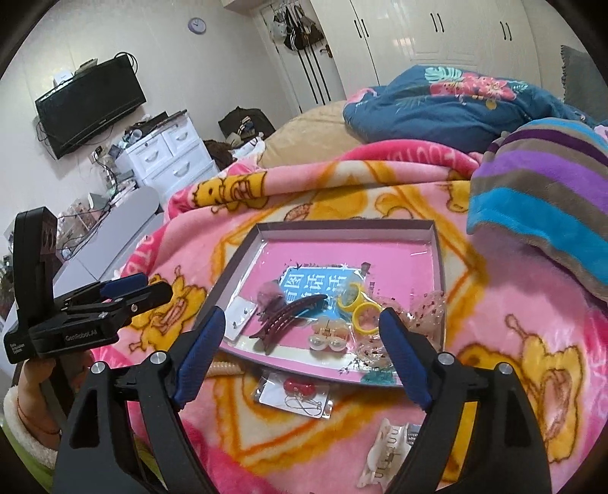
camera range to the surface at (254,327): 0.305 meters
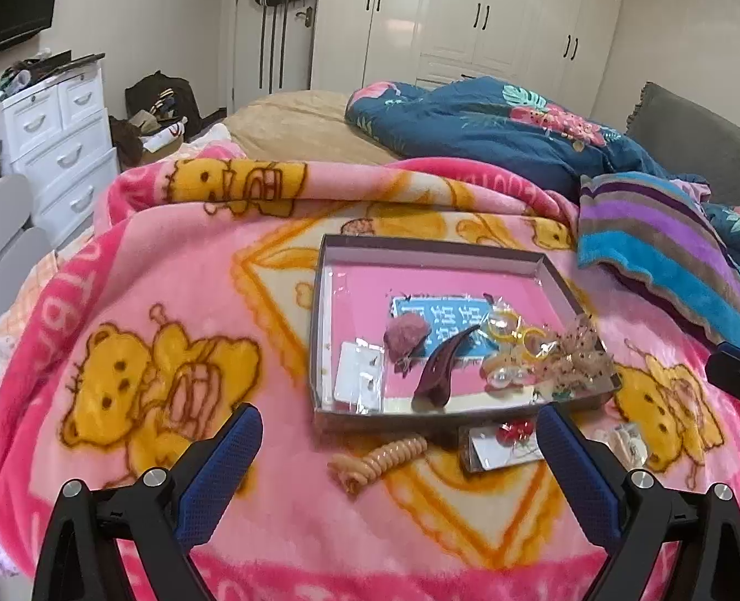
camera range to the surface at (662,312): 0.394 meters
